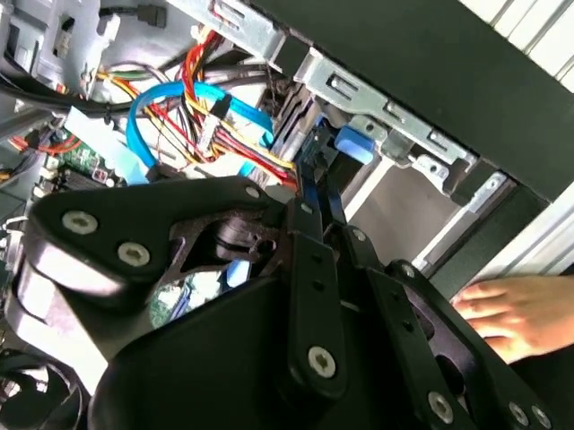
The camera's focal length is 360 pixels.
depth to the spot at pixel (x=407, y=291) = 0.111 m
nearest to cam (the spot at pixel (x=169, y=413)|the spot at pixel (x=395, y=322)) = the spot at pixel (x=169, y=413)
line length the spot at pixel (x=74, y=92) to the spot at pixel (x=169, y=413) = 0.243 m
estimated depth of the spot at pixel (x=74, y=92) = 0.232 m
foreground pick, the spot at pixel (x=300, y=94) vs the spot at pixel (x=476, y=118) = the spot at pixel (x=476, y=118)
3D dist the spot at pixel (x=395, y=322) to the spot at pixel (x=108, y=156) = 0.094 m
